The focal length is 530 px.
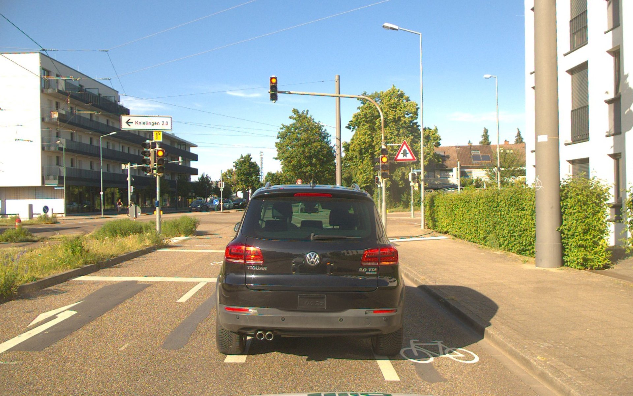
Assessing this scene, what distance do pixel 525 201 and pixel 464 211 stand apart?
4820mm

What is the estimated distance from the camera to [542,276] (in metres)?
9.59

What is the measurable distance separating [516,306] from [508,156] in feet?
191

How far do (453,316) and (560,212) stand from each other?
493 cm

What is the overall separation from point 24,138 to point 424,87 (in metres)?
47.6

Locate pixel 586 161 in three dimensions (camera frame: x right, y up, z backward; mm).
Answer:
(8440, 1014, -16993)

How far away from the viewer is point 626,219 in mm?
8802

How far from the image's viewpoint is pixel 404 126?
168ft

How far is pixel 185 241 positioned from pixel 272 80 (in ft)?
20.8

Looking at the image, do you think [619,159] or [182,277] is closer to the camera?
[182,277]

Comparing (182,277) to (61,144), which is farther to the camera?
(61,144)

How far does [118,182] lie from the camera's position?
233 feet

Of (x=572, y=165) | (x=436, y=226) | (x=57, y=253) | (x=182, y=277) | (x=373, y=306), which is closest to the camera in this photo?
(x=373, y=306)

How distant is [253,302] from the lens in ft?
15.3

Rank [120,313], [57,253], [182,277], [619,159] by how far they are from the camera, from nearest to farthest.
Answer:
1. [120,313]
2. [182,277]
3. [57,253]
4. [619,159]

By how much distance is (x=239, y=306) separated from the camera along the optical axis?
4.64 m

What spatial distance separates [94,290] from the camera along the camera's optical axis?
8.77m

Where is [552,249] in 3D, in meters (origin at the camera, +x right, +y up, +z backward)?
(4.64, -1.05, -10.72)

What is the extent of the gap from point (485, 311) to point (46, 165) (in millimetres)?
58494

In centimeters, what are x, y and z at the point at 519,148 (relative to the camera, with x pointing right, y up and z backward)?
(2767, 608, -7439)

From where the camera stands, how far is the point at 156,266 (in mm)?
11868

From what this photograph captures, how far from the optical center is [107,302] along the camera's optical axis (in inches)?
308

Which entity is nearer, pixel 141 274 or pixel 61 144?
pixel 141 274
